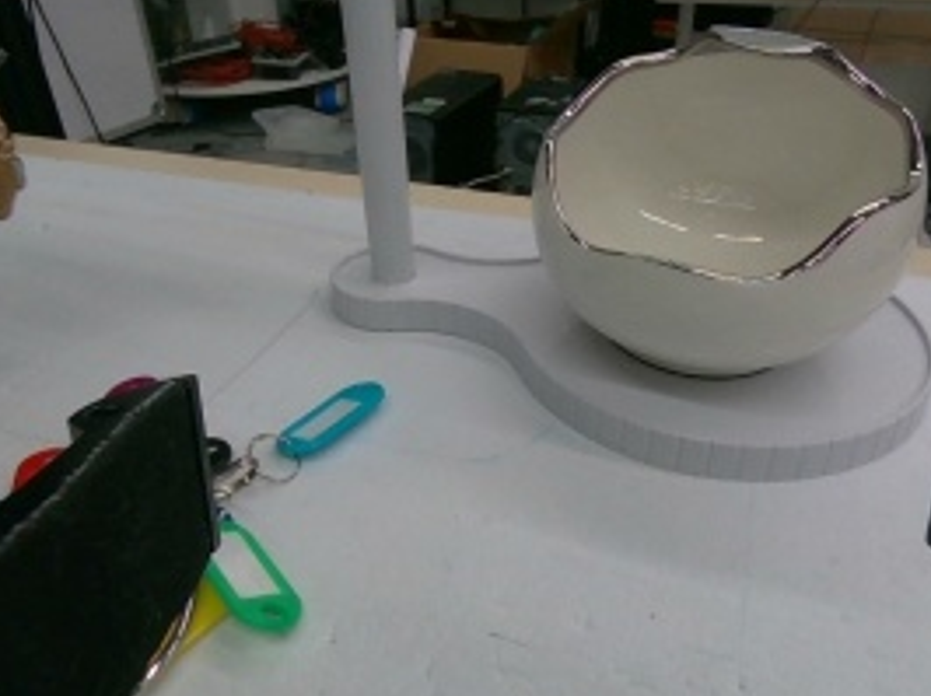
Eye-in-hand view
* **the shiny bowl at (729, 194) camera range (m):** 0.310
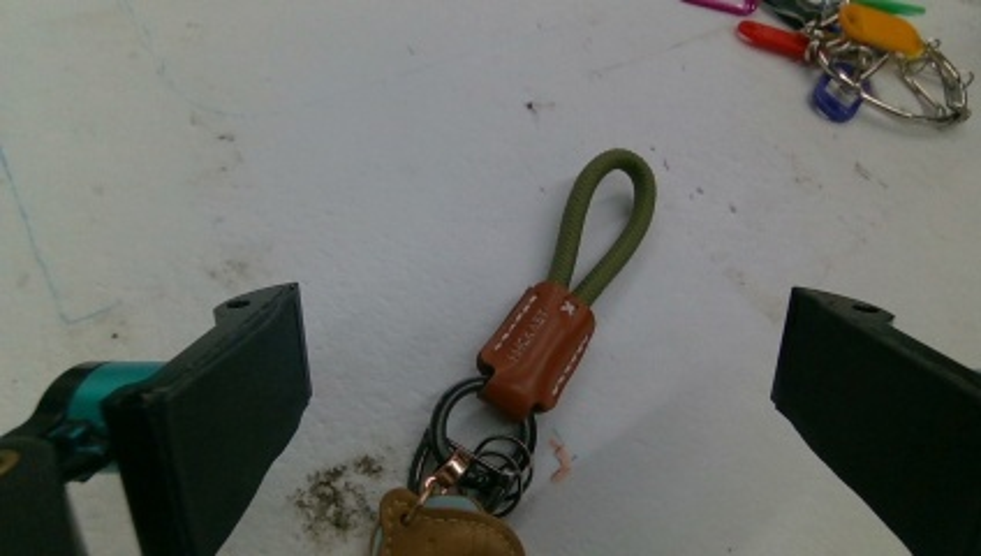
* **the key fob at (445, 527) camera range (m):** 0.108
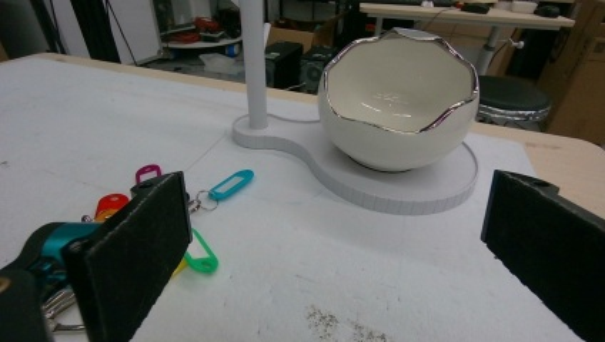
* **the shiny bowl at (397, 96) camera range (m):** 0.309
